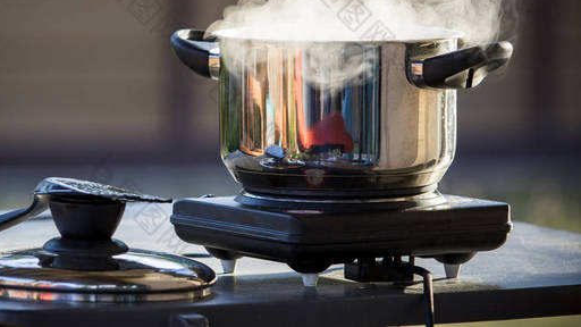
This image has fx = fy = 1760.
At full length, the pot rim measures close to 0.2 m.
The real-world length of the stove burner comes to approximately 0.2 m.
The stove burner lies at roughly 1.5 m from the camera.
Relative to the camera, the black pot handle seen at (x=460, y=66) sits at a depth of 1.4 m.
